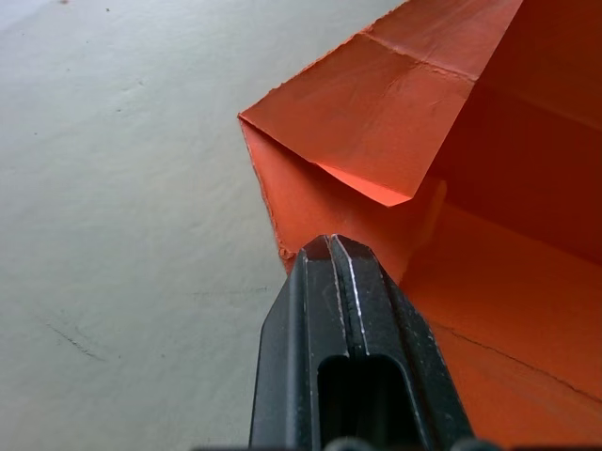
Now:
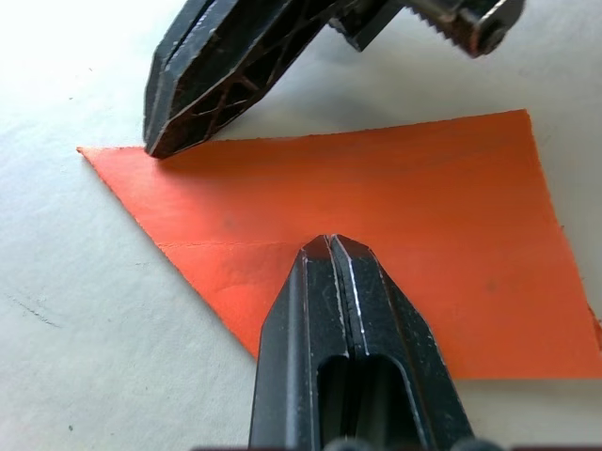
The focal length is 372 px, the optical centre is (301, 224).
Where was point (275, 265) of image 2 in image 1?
hidden
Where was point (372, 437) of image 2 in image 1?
on the gripper
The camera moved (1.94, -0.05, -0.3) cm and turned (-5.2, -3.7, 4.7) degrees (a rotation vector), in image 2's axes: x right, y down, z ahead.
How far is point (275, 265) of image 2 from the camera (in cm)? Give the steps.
Same point in image 1: hidden, so can't triangulate
Depth ≈ 9.6 cm
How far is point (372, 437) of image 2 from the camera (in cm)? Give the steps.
Same point in image 1: it moves with the camera, so can't triangulate
Depth ≈ 5.8 cm
